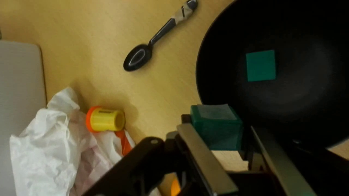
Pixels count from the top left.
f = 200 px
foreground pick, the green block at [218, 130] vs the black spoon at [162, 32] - The green block
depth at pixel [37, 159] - 36 centimeters
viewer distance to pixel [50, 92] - 47 centimeters
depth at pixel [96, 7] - 36 centimeters
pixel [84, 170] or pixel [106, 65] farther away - Pixel [84, 170]
